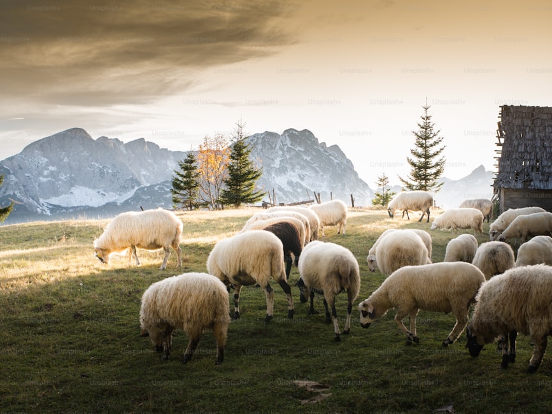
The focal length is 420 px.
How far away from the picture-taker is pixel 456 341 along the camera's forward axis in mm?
8346

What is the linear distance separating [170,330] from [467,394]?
16.9 feet

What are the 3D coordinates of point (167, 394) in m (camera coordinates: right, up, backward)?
(-1.64, -2.84, -6.30)

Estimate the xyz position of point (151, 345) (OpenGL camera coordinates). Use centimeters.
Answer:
(-252, -280, -840)

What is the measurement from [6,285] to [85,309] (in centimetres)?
286

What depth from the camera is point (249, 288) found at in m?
12.6

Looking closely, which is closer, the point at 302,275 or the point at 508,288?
the point at 508,288

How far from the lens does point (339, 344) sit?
829cm

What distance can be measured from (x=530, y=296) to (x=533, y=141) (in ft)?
72.2

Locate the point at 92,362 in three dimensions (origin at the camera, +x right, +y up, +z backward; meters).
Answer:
(-3.33, -2.82, -7.53)

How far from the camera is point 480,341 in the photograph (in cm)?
708

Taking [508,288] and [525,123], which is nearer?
[508,288]

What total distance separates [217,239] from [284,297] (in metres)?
7.64

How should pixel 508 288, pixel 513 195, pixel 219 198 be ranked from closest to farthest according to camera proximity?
pixel 508 288
pixel 513 195
pixel 219 198

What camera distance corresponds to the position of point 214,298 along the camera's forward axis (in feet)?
24.7

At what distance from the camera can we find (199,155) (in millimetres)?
55921

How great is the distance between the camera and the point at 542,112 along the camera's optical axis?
2526 cm

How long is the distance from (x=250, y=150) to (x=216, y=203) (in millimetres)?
7875

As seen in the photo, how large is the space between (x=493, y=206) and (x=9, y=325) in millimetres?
27845

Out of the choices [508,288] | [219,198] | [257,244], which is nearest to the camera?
[508,288]

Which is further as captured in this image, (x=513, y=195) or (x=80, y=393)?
(x=513, y=195)

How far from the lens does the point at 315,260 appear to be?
9.58 metres

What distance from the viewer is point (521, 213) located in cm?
1903
